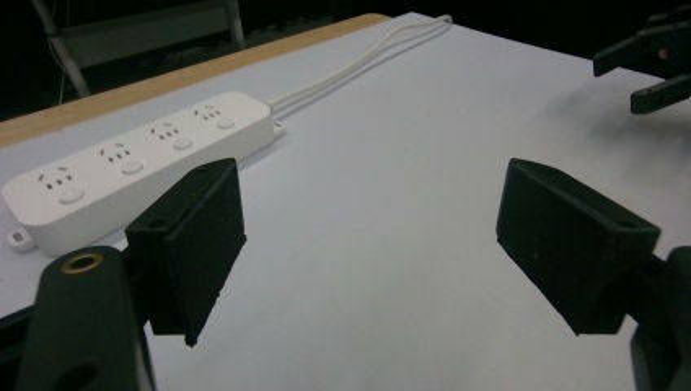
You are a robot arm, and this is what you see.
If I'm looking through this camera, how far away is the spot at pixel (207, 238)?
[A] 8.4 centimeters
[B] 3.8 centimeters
[A] 8.4 centimeters
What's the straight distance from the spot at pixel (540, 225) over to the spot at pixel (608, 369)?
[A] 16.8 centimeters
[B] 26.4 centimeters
[A] 16.8 centimeters
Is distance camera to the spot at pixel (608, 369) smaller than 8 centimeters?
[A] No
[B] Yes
[A] No
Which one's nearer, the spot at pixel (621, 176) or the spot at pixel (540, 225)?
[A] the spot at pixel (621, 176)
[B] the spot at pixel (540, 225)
[B] the spot at pixel (540, 225)
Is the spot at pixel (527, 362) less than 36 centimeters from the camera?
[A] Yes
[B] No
[A] Yes
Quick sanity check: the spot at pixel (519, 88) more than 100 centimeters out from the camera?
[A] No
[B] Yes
[A] No
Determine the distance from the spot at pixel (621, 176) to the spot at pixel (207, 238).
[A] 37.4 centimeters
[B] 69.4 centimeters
[A] 37.4 centimeters
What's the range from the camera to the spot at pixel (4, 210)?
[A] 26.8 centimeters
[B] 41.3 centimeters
[A] 26.8 centimeters
